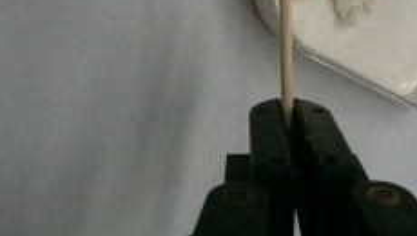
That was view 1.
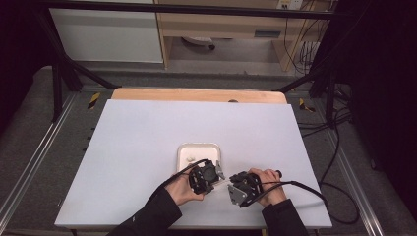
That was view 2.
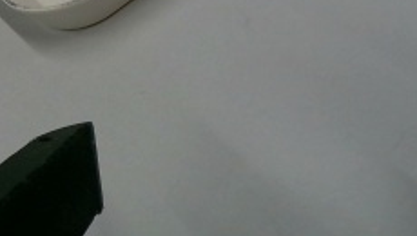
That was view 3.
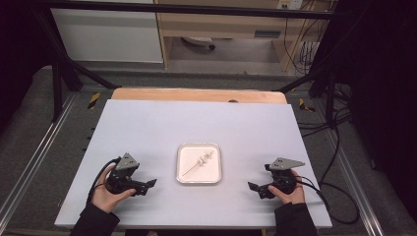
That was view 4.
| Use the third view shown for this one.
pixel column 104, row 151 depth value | 143 mm |
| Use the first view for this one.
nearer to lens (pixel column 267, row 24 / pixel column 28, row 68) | pixel column 28, row 68 |
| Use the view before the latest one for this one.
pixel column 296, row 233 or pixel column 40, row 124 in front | pixel column 296, row 233 |
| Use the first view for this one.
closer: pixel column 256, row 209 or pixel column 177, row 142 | pixel column 256, row 209 |
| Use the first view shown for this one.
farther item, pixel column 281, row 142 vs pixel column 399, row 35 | pixel column 399, row 35 |
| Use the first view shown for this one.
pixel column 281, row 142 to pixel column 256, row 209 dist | 21 mm |
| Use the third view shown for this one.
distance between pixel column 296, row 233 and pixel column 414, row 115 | 56 mm |
